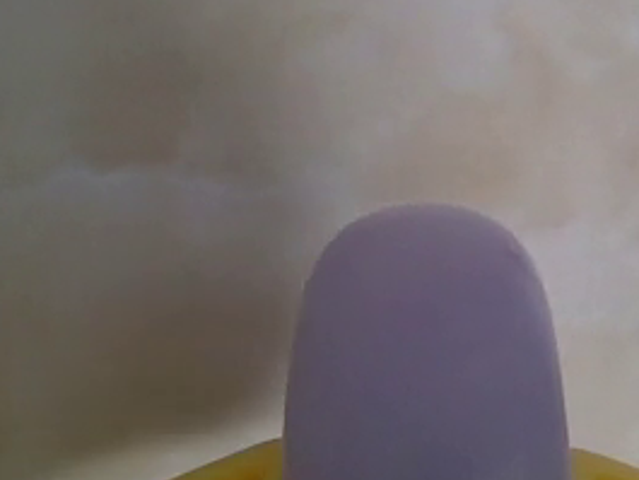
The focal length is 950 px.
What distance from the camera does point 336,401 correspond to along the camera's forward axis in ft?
0.20

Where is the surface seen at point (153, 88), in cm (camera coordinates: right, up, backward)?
(-1.8, 1.7, -10.4)

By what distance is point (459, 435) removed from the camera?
0.196 ft

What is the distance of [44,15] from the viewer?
98mm

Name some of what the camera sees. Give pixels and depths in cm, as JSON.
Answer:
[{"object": "purple charging case", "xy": [428, 384], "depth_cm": 6.1}]

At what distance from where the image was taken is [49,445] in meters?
0.10

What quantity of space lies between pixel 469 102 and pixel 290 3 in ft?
0.09

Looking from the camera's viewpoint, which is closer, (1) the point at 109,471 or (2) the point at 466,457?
(2) the point at 466,457

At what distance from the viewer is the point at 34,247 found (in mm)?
101

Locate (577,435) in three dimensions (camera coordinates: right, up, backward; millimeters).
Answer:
(38, -29, -139)

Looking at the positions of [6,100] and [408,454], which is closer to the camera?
[408,454]

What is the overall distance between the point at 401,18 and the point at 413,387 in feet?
0.22

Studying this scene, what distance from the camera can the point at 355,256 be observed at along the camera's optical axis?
69 mm

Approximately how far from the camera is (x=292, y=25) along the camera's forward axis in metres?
0.11

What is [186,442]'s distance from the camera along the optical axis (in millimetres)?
112

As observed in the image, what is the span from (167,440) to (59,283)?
0.02 metres

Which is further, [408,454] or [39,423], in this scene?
[39,423]
